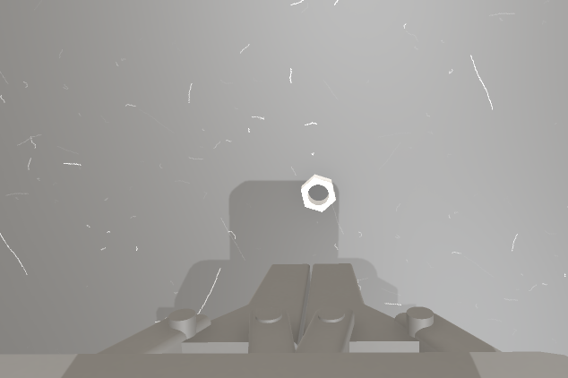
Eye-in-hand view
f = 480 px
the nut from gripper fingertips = 3.5 in
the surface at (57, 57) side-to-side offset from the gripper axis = 4.2 in to the left
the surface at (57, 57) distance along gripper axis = 3.4 in
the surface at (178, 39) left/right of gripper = left
